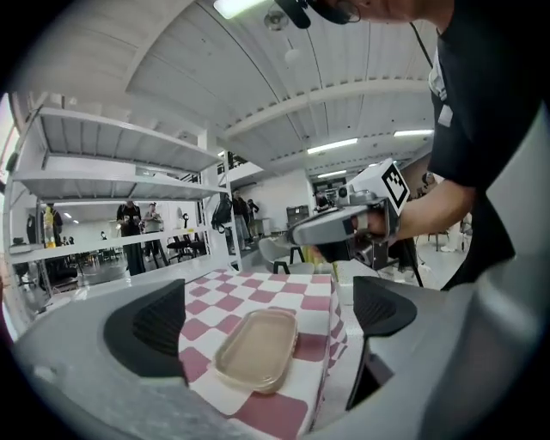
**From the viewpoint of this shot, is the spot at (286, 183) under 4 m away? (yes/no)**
no

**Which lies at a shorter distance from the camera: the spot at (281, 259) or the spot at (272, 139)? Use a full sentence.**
Comparing how far the spot at (281, 259) and the spot at (272, 139) are from the camera, the nearer is the spot at (281, 259).

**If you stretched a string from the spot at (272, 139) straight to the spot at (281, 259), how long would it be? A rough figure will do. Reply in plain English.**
Straight-line distance, the spot at (272, 139) to the spot at (281, 259): 3.1 m.

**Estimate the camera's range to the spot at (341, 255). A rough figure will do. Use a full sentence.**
Relative to the camera, the spot at (341, 255) sits at a depth of 0.2 m.

